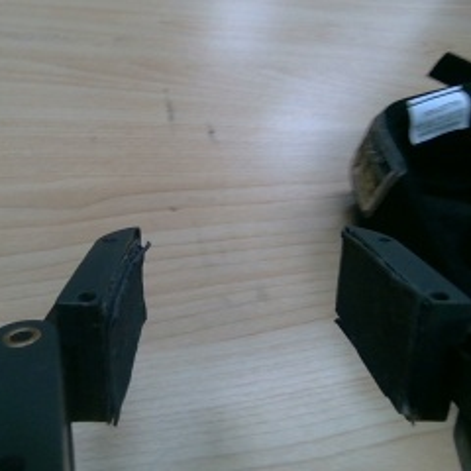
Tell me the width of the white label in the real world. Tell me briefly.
roughly 1.8 cm
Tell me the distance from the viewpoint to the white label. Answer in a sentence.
I'd estimate 17.5 cm.
